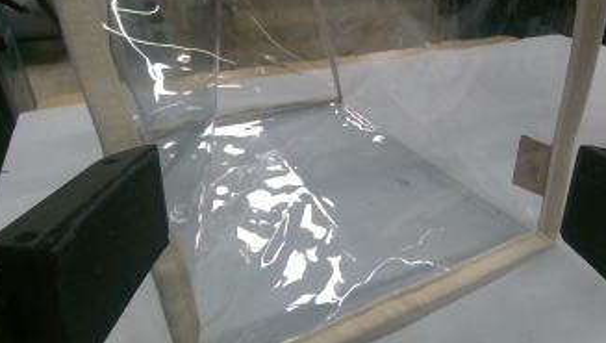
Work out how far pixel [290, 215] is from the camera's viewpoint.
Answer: 25.2 centimeters
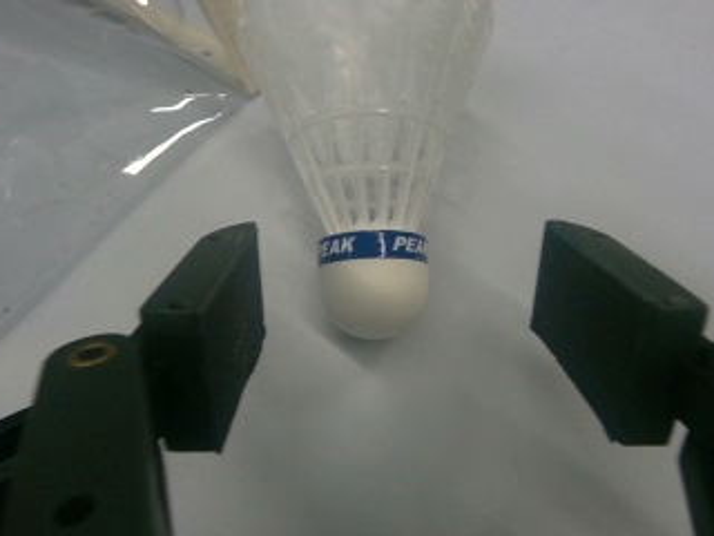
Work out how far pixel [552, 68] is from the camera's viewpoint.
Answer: 15.3 centimeters
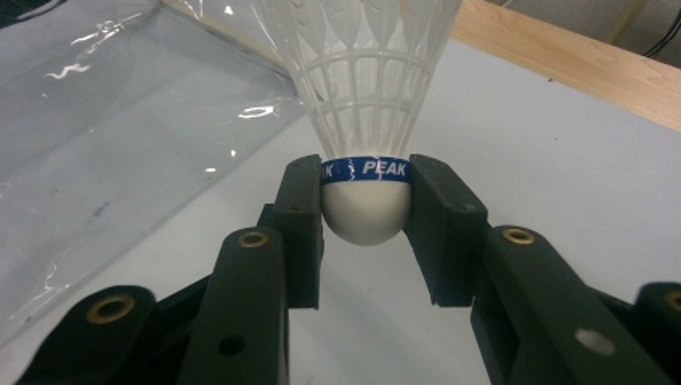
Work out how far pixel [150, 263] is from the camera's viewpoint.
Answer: 18.4 centimeters
